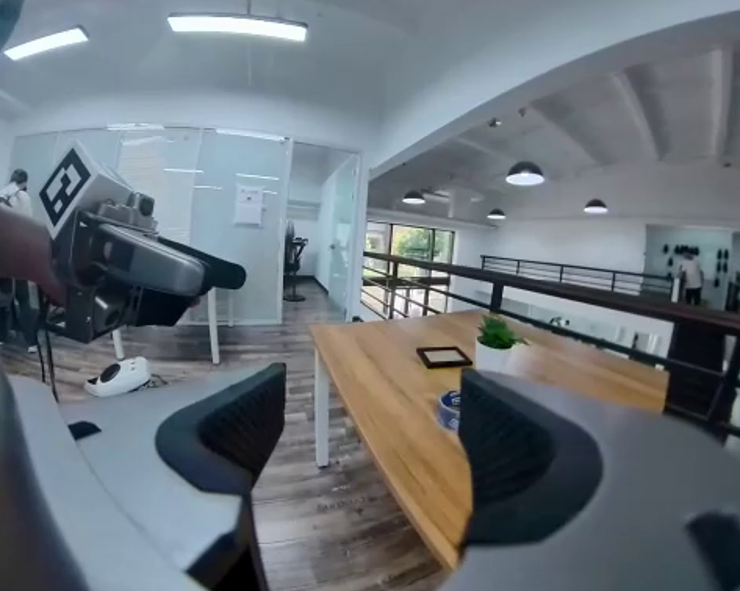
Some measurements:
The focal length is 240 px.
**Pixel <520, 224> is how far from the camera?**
Around 5.94m.

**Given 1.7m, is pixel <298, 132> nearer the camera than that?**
Nope.

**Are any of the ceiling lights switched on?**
Yes, some of the ceiling lights are glowing.

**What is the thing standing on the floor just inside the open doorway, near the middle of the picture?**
A black standing fan

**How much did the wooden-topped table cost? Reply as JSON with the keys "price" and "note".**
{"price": null, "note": "The photo doesn't show what the table cost."}

